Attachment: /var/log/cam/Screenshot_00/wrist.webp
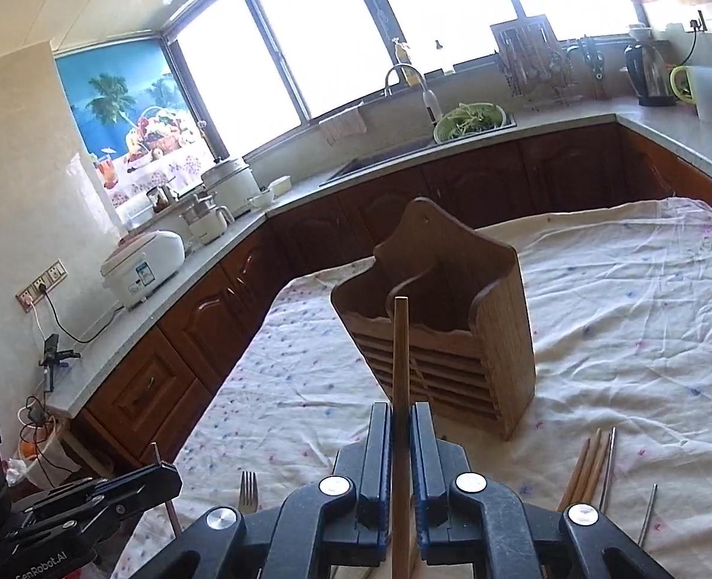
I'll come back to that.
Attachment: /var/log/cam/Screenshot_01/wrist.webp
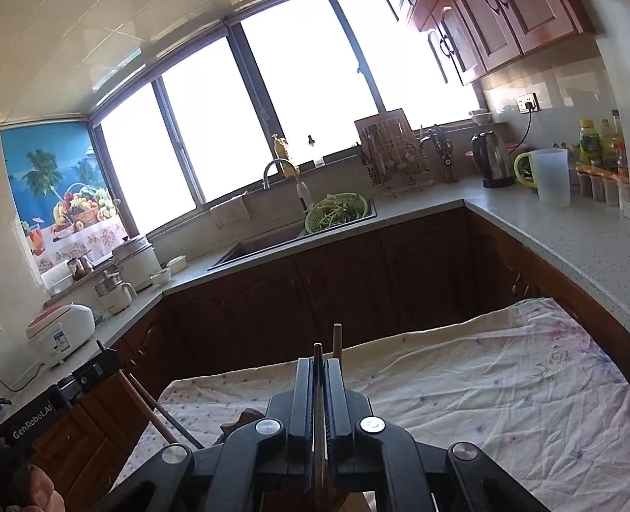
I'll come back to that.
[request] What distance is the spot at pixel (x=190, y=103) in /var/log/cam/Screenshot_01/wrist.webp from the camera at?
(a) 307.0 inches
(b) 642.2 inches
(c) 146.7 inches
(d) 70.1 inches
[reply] (d) 70.1 inches
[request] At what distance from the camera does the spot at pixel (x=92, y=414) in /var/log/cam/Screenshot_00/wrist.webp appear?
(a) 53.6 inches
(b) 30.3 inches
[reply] (b) 30.3 inches
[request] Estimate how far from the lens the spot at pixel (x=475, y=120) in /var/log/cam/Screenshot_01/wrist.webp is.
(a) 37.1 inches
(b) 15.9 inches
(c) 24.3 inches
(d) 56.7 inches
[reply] (d) 56.7 inches
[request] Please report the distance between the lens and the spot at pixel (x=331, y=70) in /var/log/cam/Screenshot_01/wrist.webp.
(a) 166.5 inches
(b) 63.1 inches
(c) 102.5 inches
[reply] (b) 63.1 inches
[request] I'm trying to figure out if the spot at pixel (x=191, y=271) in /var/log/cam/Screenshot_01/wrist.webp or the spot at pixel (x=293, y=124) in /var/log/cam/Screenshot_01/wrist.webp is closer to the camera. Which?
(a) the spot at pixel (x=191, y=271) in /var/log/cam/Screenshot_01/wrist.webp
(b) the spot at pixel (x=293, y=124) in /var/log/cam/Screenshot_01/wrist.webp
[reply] (a) the spot at pixel (x=191, y=271) in /var/log/cam/Screenshot_01/wrist.webp
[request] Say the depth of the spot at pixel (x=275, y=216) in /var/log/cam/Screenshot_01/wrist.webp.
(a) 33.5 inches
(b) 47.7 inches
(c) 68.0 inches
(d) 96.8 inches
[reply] (c) 68.0 inches
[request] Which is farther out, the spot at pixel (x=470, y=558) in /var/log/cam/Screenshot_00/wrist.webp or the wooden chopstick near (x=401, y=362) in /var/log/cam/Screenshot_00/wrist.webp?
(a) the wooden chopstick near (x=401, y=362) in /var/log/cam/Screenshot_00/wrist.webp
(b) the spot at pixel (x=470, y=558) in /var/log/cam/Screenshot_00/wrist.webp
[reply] (a) the wooden chopstick near (x=401, y=362) in /var/log/cam/Screenshot_00/wrist.webp
